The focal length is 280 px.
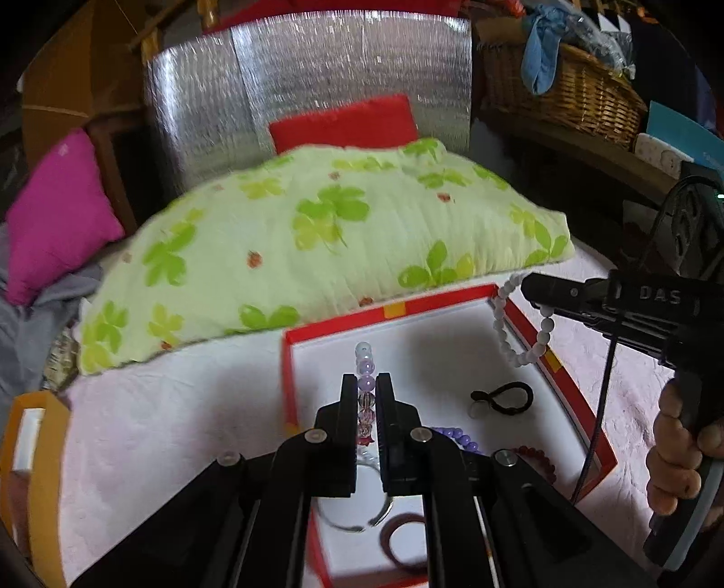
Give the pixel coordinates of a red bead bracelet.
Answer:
(539, 457)

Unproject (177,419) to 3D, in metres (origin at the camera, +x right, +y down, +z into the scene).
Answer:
(-0.210, 0.124, 0.247)

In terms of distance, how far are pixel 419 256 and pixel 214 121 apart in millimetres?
769

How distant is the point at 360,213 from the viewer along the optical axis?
333 millimetres

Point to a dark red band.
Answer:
(403, 538)

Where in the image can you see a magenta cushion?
(54, 213)

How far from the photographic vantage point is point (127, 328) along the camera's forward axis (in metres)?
0.290

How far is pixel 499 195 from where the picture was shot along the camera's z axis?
403 mm

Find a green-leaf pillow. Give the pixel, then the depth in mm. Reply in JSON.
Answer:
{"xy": [317, 235], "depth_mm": 322}

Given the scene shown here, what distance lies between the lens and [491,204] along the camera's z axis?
0.362 m

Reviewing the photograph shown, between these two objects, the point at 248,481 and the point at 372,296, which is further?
the point at 372,296

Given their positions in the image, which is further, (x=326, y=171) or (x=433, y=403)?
(x=326, y=171)

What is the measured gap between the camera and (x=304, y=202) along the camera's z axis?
1.134ft

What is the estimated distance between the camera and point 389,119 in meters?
0.665

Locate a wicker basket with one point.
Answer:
[570, 91]

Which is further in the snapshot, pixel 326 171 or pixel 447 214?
pixel 326 171

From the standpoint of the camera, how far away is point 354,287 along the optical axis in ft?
1.101

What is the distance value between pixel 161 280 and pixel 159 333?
0.229 feet

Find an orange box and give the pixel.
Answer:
(32,462)

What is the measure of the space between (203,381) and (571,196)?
1.125 meters

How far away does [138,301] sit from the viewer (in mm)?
292

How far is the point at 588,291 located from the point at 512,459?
0.111 metres

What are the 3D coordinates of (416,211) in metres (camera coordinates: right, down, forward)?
(0.070, -0.127, 0.337)
